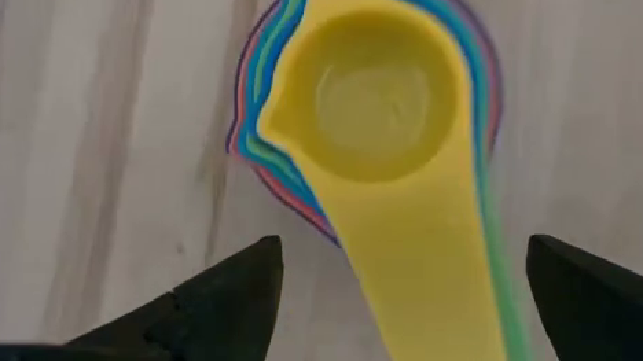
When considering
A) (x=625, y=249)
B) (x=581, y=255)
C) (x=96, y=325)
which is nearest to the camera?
(x=581, y=255)

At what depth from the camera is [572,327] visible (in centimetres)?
8.4

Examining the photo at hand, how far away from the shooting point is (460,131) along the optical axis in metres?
0.10

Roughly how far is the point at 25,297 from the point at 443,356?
0.612 feet

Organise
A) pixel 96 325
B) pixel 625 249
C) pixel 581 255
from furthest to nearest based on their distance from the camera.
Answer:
pixel 96 325 > pixel 625 249 > pixel 581 255

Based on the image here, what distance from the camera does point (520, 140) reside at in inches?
7.00

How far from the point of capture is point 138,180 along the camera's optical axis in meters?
0.20

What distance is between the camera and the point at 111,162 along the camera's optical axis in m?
0.20

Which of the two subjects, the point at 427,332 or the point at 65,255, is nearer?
the point at 427,332

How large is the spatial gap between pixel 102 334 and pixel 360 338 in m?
0.14

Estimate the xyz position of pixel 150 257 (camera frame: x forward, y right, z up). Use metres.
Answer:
(0.199, -0.073, -0.033)

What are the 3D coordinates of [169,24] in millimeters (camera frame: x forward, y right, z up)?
(201, -66, 69)

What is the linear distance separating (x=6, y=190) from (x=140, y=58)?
0.08 meters

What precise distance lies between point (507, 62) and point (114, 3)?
173 millimetres

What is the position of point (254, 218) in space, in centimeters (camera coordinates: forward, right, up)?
(19.3, -2.8, -1.6)

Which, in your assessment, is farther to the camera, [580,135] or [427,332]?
[580,135]

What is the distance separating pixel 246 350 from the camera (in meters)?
0.08

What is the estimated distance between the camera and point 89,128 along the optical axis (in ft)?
0.67

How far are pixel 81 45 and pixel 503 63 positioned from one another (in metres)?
0.18

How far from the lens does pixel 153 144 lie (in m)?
0.20

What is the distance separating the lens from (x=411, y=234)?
0.10 m

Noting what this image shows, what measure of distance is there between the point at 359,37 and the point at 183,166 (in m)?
0.12

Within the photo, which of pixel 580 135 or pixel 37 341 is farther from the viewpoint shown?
pixel 37 341
